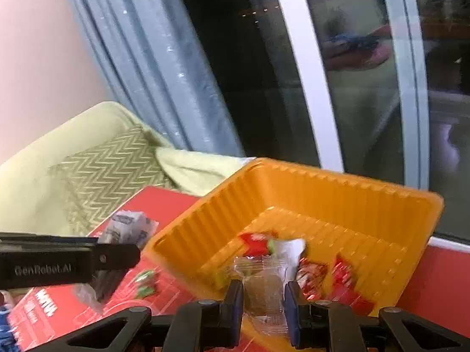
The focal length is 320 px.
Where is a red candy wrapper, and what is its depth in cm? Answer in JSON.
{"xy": [310, 276], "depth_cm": 31.5}
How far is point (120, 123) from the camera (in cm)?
119.6
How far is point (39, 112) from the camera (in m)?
1.099
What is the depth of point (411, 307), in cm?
26.9
